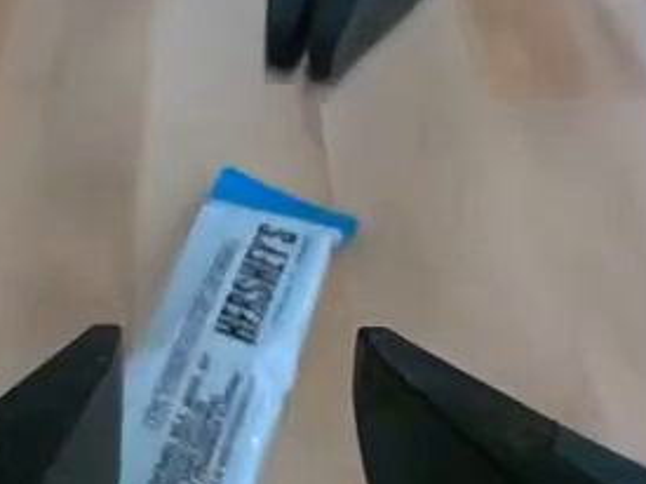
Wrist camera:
What is the depth value of the spot at pixel (118,386)?
A) 16.7 cm B) 52.4 cm C) 29.6 cm D) 9.4 cm
=> D)
How far off is the spot at pixel (581,313) from whoever took this picture?
A) 16.8 cm B) 10.0 cm
=> A)
The spot at pixel (492,130) is how far from the camera?
A) 10.1 cm B) 7.2 cm C) 14.4 cm D) 20.3 cm
=> D)
Along the viewing direction, how far away is the spot at pixel (520,121)?
A) 41.1 cm B) 20.6 cm C) 82.1 cm
=> B)
